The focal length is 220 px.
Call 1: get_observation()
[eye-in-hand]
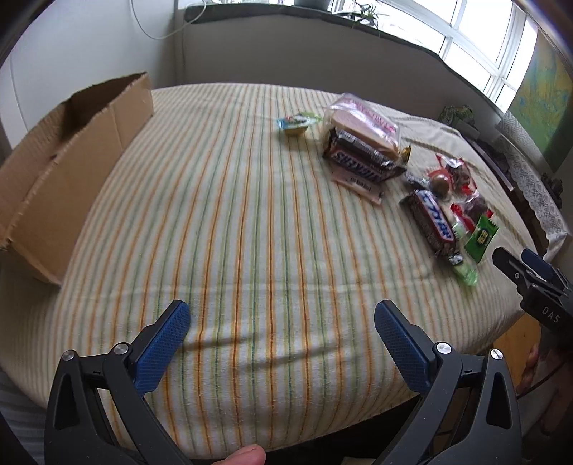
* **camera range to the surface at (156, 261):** 4.7 inches
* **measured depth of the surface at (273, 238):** 5.6 inches
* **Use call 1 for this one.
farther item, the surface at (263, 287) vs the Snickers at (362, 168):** the Snickers at (362, 168)
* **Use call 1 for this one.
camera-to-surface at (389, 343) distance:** 3.4 inches
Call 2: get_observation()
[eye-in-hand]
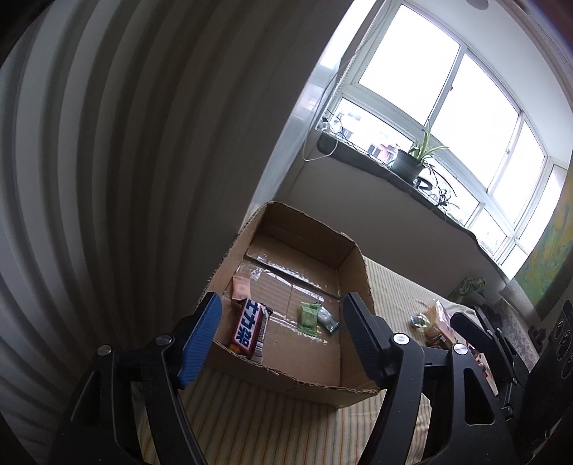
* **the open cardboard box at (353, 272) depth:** 12.5 inches
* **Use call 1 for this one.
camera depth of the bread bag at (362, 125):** 7.3 inches
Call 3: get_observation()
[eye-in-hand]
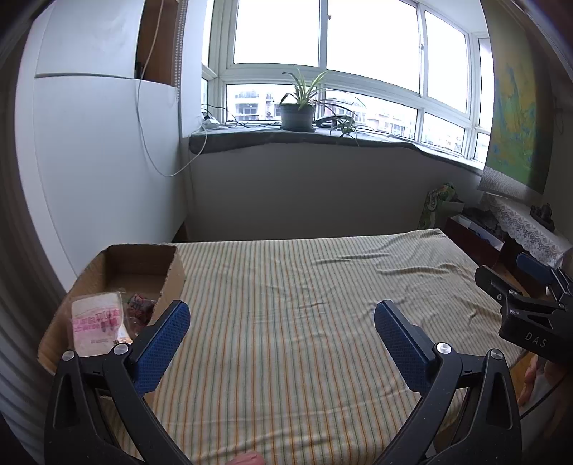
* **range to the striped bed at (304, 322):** 11.4 inches
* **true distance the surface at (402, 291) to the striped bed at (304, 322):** 7.5 inches
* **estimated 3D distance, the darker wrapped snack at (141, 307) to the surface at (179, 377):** 4.2 inches
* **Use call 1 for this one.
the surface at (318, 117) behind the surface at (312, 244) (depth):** 2.5 inches
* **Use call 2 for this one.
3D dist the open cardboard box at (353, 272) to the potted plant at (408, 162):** 29.4 inches
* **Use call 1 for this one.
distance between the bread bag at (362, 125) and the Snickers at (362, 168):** 1.9 inches
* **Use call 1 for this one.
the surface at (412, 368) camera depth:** 2.5 inches
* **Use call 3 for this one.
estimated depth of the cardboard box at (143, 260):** 13.1 inches
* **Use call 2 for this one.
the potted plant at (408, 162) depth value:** 31.4 inches
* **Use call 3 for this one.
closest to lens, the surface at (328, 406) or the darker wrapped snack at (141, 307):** the surface at (328, 406)
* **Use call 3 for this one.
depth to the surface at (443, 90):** 47.6 inches
